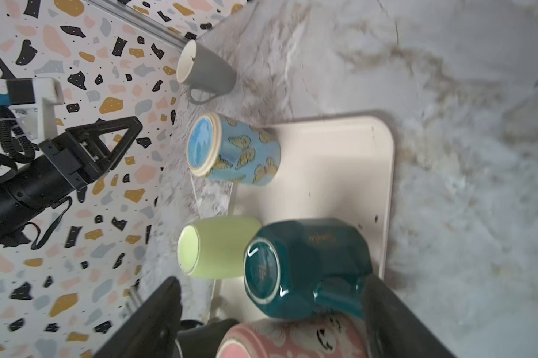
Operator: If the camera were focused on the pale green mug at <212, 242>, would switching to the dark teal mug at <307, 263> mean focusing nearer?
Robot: Yes.
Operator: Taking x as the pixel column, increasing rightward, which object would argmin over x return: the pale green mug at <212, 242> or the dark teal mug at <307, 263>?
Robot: The pale green mug.
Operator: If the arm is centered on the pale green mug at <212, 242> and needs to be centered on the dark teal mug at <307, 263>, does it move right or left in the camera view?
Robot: Right.
